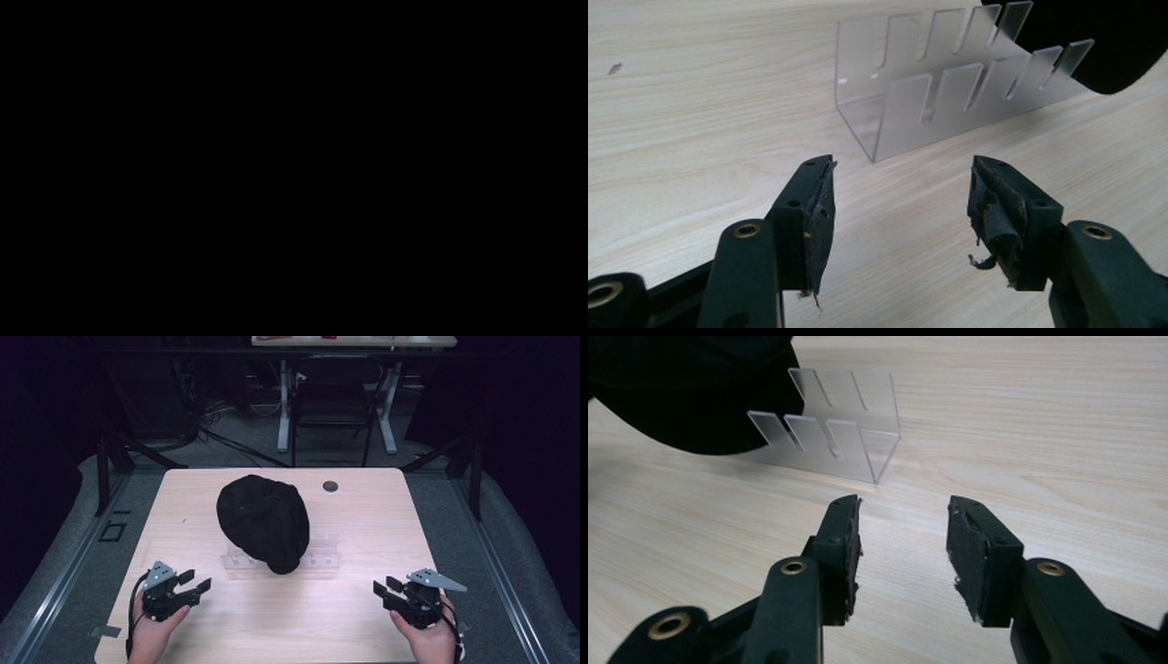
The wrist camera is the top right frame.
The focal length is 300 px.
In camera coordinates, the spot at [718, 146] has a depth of 198 millimeters.
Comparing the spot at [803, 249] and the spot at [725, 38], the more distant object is the spot at [725, 38].
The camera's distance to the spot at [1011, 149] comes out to 238 millimeters.
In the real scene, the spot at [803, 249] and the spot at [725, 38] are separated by 275 millimeters, point to point.
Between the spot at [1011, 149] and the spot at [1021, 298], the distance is 117 millimeters.
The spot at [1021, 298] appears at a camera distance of 164 millimeters.
